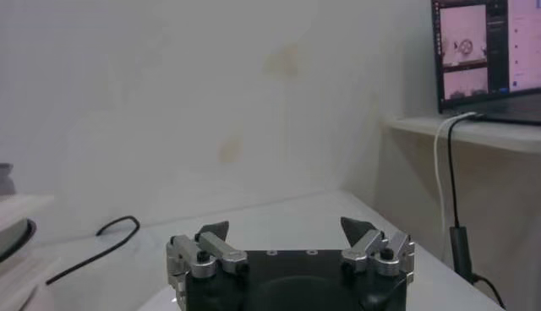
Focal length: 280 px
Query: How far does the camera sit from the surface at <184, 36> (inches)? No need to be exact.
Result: Maybe 22 in.
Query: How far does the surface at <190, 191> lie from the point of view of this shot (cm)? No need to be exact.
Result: Roughly 64 cm from the viewpoint.
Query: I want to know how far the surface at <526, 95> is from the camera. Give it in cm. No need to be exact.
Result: I'd say 65 cm.
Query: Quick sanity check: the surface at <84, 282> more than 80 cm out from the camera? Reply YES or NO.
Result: NO
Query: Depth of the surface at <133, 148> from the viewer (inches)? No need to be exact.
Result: Estimated at 24 in.
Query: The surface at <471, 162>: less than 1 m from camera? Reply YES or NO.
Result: YES
